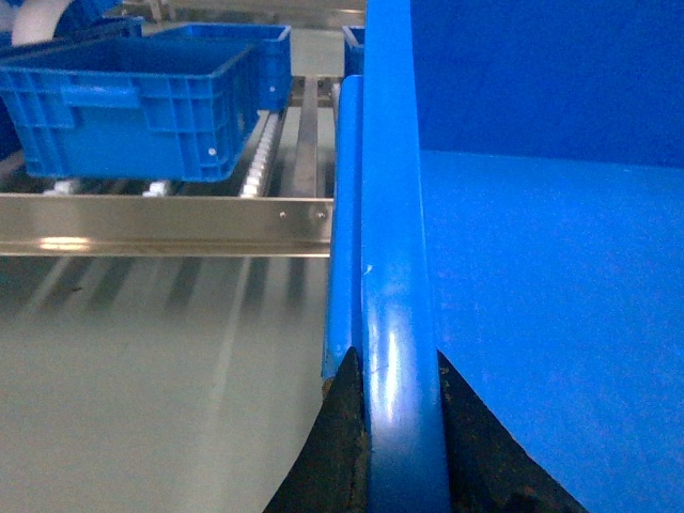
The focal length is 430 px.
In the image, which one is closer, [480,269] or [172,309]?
[480,269]

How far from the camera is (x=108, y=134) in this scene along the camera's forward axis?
0.65 meters

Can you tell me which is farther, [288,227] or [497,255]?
[288,227]

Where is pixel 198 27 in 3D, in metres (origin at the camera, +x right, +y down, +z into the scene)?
(-0.444, -0.694, 1.248)

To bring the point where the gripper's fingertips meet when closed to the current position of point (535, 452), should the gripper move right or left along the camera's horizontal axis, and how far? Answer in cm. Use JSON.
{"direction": "right", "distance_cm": 8.5}

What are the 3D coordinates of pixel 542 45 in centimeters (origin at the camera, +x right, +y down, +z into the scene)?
(11.0, -12.8, 24.9)

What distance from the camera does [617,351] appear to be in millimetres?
259

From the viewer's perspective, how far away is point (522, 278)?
0.28m

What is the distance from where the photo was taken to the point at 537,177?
324 mm

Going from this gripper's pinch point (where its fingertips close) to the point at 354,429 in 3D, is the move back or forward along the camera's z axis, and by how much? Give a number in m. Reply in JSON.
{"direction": "back", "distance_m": 0.024}

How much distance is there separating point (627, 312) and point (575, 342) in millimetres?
46

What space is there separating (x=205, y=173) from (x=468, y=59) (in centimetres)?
53.4

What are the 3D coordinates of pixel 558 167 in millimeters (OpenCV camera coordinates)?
(158, -76, 330)

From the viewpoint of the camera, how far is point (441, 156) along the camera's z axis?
32.4 centimetres

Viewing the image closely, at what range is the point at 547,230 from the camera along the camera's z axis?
0.30 m

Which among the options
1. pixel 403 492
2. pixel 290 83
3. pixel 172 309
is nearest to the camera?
pixel 403 492

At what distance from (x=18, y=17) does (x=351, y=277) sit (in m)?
1.11

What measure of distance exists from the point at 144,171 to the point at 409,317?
713mm

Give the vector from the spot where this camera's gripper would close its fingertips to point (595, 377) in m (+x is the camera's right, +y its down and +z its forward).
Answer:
(0.132, 0.042, 0.149)

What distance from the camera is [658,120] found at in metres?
0.30

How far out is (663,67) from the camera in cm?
26.2

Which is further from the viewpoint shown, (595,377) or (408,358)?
(595,377)

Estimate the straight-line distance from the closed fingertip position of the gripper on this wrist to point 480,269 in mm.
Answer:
196

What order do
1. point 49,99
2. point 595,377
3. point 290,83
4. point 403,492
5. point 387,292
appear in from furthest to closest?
point 290,83 → point 49,99 → point 595,377 → point 387,292 → point 403,492

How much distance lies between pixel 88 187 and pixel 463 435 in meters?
0.80

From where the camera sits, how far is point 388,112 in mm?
121

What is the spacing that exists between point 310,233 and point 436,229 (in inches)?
16.25
